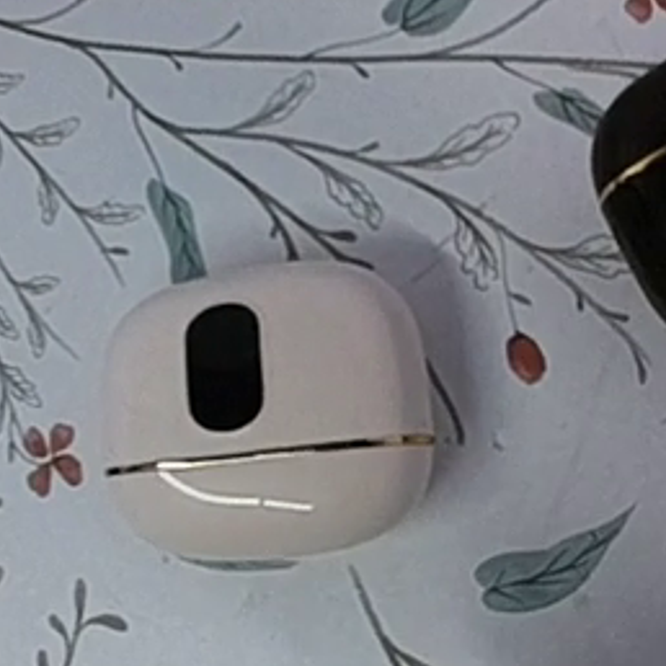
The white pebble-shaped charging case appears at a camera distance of twelve centimetres.
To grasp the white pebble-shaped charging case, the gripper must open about five centimetres.
